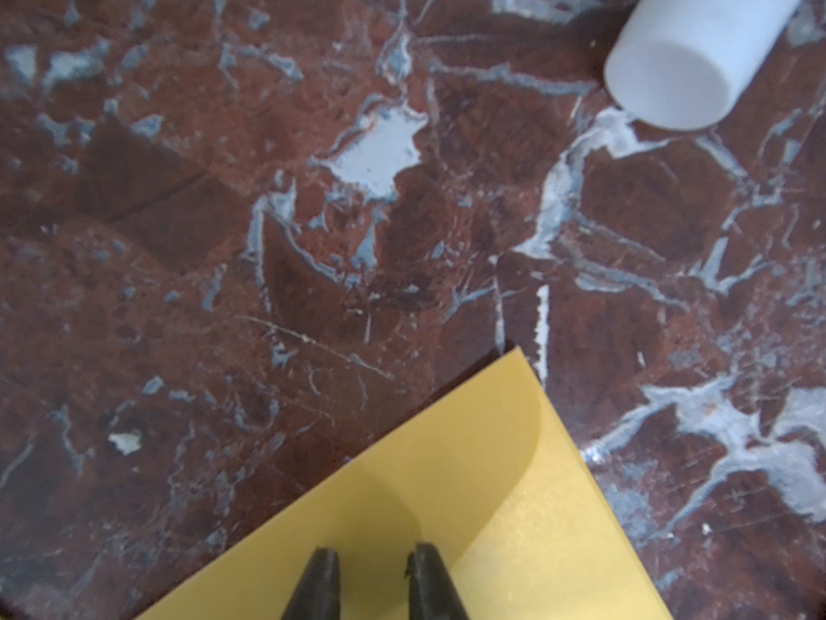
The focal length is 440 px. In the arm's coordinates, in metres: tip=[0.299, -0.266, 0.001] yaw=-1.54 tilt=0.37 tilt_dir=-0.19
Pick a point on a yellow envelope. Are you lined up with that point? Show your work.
Yellow envelope: at (463, 542)
Where the gripper would land: (373, 561)
Gap right in the image ≈ 0.020 m
Gap up in the image ≈ 0.002 m
Image right, in the arm's axes = (cos(yaw), sin(yaw)) = (cos(-1.54), sin(-1.54)) = (0.031, -1.000)
Image up, in the arm's axes = (-sin(yaw), cos(yaw)) = (1.000, 0.031)
Move = gap right × image right + gap up × image up = 0.020 × (0.031, -1.000) + 0.002 × (1.000, 0.031) = (0.003, -0.020) m
Goal = tip + move = (0.299, -0.266) + (0.003, -0.020) = (0.302, -0.286) m
Distance to move = √(0.003² + (-0.020)²) = 0.02022 m
Lined up (within 0.02 m)? 0.02022 ≥ 0.02, so no
